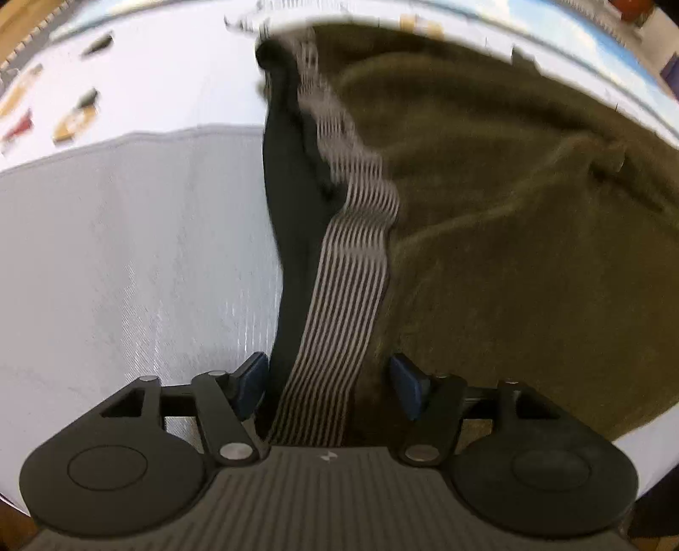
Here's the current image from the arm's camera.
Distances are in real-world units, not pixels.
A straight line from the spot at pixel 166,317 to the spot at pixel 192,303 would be 1.9cm long.
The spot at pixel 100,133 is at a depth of 20.5cm.
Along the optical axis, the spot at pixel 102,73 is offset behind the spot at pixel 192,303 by 5.9cm.
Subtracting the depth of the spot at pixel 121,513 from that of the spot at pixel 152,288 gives 13.8cm.
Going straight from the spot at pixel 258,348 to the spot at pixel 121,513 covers 13.5cm.
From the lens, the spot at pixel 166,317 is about 16.9cm away.
